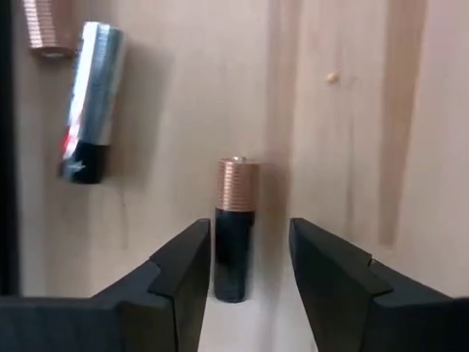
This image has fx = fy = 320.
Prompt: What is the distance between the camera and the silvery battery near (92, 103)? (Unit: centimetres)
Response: Around 9.3 centimetres

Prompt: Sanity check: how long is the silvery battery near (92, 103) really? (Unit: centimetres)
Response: Around 4.9 centimetres

